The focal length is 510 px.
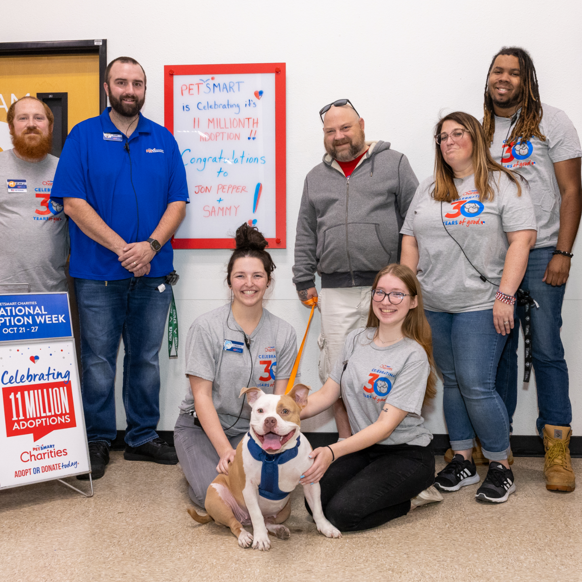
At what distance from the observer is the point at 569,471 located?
216 centimetres

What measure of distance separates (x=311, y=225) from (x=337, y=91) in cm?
75

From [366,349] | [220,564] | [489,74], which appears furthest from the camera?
[489,74]

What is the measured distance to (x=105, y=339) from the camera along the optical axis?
2.43 meters

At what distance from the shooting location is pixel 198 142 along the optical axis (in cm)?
270

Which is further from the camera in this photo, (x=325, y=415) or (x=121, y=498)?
(x=325, y=415)

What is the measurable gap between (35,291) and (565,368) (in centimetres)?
246

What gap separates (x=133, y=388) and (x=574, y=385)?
2.28m

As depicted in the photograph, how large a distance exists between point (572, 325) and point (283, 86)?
1941 mm

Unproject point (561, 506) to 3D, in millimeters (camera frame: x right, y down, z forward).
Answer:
(1064, 847, 1992)

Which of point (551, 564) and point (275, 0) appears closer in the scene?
point (551, 564)

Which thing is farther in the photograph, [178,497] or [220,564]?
[178,497]

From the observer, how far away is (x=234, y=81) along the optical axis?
2.66 m

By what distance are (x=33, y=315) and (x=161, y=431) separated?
1.01 metres

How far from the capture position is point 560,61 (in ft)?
8.40

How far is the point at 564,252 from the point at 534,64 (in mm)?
1047

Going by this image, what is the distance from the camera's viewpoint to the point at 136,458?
2.56 metres

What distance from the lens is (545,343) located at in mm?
2244

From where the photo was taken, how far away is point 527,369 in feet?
7.23

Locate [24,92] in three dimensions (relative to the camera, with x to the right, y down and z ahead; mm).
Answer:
(-1457, -1087, 2777)

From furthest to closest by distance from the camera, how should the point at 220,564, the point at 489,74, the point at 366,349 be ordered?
the point at 489,74
the point at 366,349
the point at 220,564

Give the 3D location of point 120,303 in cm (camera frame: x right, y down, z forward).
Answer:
(-82, 6, 246)

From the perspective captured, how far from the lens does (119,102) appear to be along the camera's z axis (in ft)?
7.87
